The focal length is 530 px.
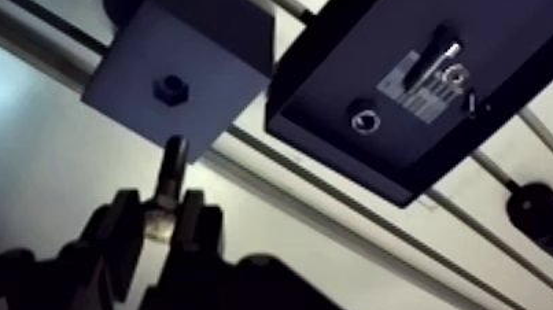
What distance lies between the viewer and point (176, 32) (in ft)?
0.80

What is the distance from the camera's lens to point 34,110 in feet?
1.13

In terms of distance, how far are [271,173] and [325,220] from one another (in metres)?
0.07

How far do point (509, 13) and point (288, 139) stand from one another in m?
0.16

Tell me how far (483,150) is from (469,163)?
0.02 metres

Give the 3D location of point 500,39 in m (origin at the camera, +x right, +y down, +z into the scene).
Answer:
(0.143, -0.074, 0.308)

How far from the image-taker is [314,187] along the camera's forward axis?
0.41 meters

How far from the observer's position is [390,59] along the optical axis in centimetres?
32.1

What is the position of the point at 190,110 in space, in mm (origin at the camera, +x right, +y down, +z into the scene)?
(-45, -23, 273)

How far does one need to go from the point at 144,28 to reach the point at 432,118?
20.5cm

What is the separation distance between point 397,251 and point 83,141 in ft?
0.93

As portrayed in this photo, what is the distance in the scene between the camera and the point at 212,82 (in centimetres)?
26.2

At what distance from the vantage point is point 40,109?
0.34m

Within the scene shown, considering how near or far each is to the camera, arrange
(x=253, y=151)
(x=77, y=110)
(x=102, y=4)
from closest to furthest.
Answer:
(x=102, y=4), (x=77, y=110), (x=253, y=151)

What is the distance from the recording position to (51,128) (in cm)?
35.5

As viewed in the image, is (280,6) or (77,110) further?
(77,110)

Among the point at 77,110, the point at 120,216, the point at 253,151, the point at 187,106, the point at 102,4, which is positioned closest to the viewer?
the point at 120,216

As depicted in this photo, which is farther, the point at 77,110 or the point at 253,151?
the point at 253,151

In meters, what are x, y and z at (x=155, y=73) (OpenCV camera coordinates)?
(-0.060, -0.041, 0.258)

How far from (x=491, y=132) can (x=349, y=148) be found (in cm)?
9.8

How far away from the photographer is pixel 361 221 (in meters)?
0.43

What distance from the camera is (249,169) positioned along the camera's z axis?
39.4 cm

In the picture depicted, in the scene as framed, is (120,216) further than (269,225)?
No
